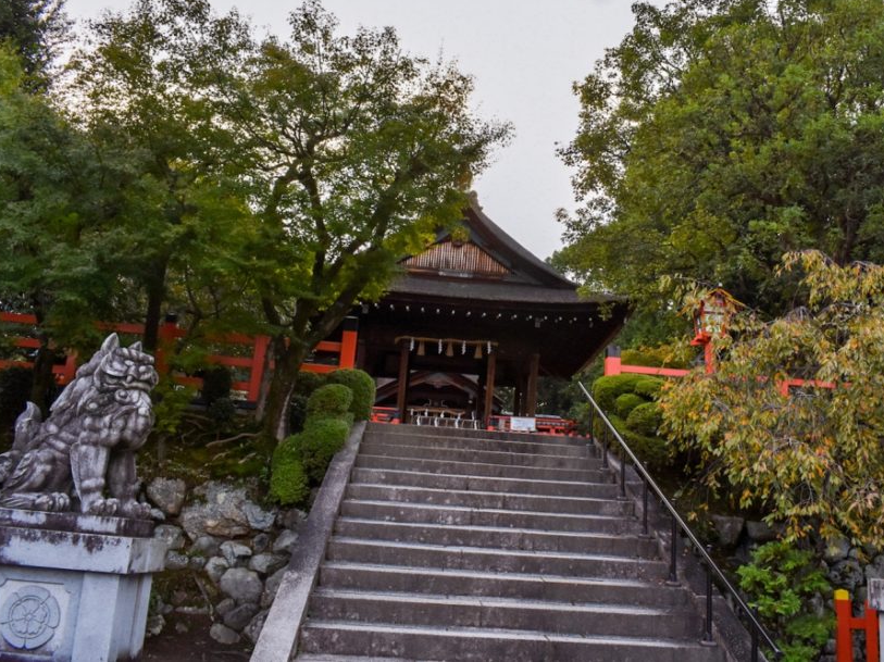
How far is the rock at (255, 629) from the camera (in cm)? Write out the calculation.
Edge pixels: (267, 607), (252, 645)
Actual size ≈ 39.7 cm
Apparent size = sqrt((267 - 252)^2 + (645 - 607)^2) = 41 px
Focal length ≈ 790 px
Depth = focal length * actual size / apparent size = 790 * 39.7 / 41 = 765.0 cm
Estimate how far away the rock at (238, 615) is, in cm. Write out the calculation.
Edge pixels: (228, 627), (252, 603)
Actual size ≈ 33.4 cm
Apparent size = sqrt((252 - 228)^2 + (627 - 603)^2) = 34 px
Depth = focal length * actual size / apparent size = 790 * 33.4 / 34 = 776.1 cm
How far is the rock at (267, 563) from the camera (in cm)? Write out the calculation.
Edge pixels: (250, 558), (282, 566)
Actual size ≈ 34.0 cm
Apparent size = sqrt((282 - 250)^2 + (566 - 558)^2) = 33 px
Depth = focal length * actual size / apparent size = 790 * 34.0 / 33 = 813.9 cm
